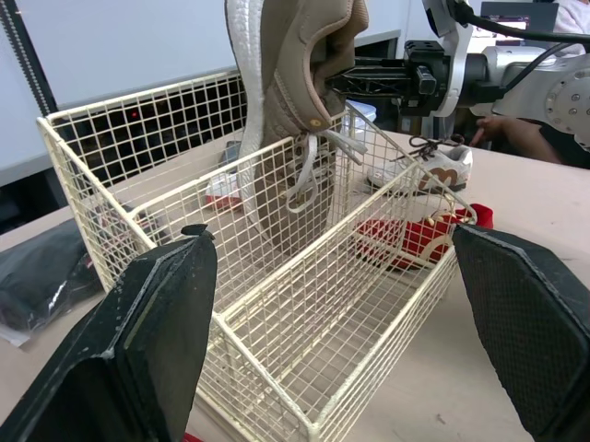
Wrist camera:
Which one is closer to the lens, the spot at column 400, row 378 or the spot at column 5, row 287, in this image?
=> The spot at column 400, row 378.
Which sits in front relative to the camera, the spot at column 559, row 317 or the spot at column 403, row 290?
=> The spot at column 559, row 317.
need distance the spot at column 349, row 52 to the spot at column 501, row 303
=> Around 27.2 centimeters.
Measured from the camera, is the spot at column 83, row 268 farther than the spot at column 349, row 52?
=> Yep.
If I'm looking through this camera, how far away is the spot at column 501, row 303?
=> Around 7.7 centimeters.
